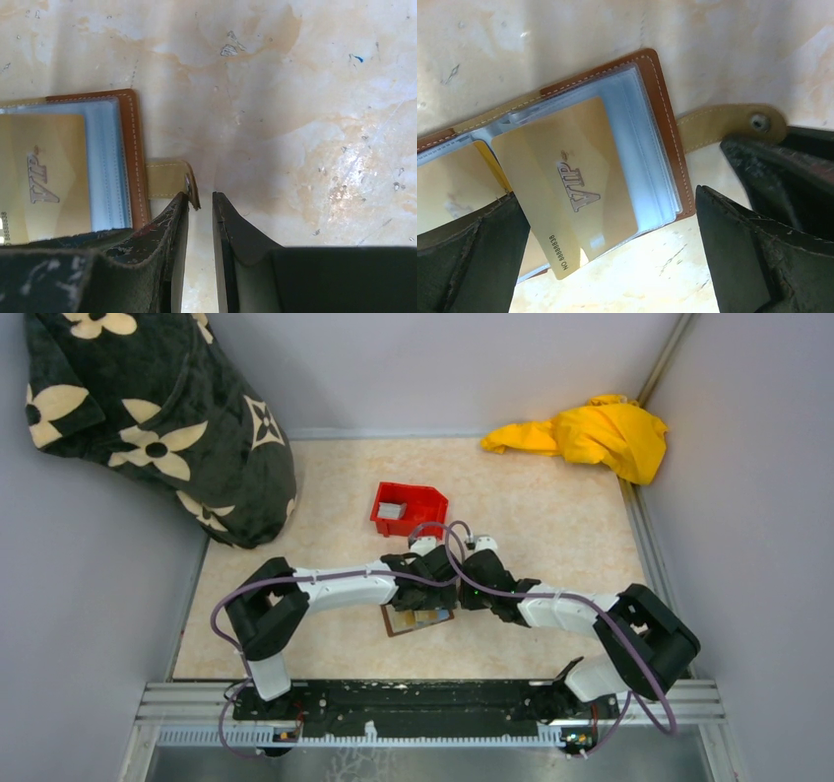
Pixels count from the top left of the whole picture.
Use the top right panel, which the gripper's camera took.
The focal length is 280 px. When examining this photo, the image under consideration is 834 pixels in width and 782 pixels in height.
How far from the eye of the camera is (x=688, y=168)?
168 millimetres

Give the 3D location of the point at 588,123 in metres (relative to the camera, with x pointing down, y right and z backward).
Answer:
(-0.015, -0.018, -0.132)

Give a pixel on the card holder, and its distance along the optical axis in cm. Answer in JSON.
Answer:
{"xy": [665, 117], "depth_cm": 14.9}

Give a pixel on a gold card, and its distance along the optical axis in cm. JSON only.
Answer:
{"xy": [573, 190], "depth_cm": 13.6}

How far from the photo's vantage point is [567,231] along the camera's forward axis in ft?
0.462

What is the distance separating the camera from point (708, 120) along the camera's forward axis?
156 mm

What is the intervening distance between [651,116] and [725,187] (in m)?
0.072

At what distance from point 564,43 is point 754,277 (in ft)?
0.386

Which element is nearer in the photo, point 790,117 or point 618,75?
point 618,75

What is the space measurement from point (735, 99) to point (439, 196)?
165 mm

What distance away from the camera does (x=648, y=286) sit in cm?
20.4

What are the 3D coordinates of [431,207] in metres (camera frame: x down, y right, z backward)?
(0.027, -0.101, -0.141)

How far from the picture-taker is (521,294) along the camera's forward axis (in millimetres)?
184

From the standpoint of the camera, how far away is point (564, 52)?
0.128m

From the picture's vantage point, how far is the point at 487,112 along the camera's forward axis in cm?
13.1

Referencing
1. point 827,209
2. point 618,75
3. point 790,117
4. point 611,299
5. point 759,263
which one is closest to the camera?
point 759,263

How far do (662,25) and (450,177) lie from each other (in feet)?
0.420

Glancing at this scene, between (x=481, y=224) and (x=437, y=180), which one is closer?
(x=481, y=224)

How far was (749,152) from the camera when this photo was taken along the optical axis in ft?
0.446
